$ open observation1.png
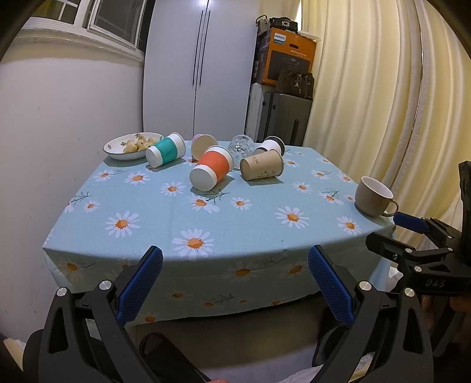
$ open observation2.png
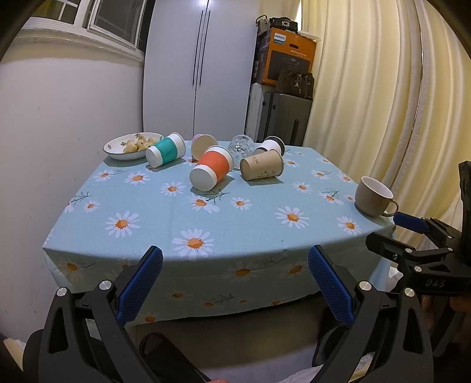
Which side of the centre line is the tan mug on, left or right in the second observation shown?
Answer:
right
